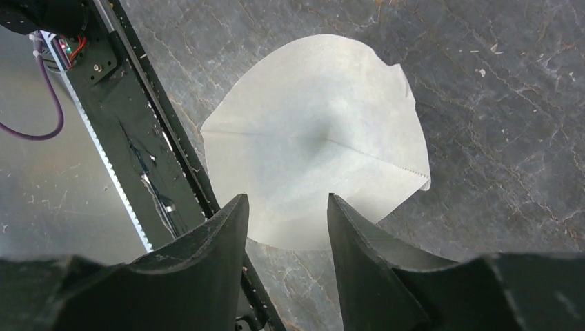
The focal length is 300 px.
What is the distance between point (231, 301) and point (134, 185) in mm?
416

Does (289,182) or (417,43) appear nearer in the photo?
(289,182)

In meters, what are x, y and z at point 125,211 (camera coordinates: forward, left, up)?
(0.470, 0.264, -0.072)

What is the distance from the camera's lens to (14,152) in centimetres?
53.1

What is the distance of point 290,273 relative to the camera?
0.400 m

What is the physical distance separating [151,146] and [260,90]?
345 mm

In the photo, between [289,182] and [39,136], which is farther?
[39,136]

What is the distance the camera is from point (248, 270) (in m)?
0.424

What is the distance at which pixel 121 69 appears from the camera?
44.2 centimetres

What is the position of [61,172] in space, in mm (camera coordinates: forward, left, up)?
(502, 393, -10)

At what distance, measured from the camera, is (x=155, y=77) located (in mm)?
433

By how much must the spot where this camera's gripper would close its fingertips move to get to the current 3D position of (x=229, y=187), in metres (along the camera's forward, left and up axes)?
(0.021, 0.033, 0.006)

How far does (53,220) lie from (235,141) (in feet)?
1.757

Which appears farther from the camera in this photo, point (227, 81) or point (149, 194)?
point (149, 194)

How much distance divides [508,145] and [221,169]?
0.991 feet

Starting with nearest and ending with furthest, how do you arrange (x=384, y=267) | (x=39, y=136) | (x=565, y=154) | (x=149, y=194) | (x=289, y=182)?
(x=384, y=267), (x=289, y=182), (x=565, y=154), (x=149, y=194), (x=39, y=136)

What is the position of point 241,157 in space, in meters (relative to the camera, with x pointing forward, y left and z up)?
(0.174, 0.029, 0.005)

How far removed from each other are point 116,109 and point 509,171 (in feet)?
1.718

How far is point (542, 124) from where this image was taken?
0.973 ft

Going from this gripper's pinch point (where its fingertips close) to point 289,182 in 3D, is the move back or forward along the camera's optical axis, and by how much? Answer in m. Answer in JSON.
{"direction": "forward", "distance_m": 0.038}

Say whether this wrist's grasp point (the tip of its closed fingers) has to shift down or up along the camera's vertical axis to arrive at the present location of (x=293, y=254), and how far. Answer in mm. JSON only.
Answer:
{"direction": "down", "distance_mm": 100}

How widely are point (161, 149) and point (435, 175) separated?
370 mm

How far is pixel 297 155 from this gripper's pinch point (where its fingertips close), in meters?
0.049

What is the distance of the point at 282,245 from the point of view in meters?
0.157

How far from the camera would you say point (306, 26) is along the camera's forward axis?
0.355 meters

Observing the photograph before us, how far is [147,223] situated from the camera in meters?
0.457

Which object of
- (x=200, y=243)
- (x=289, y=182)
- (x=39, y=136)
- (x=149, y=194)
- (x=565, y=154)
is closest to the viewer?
(x=200, y=243)
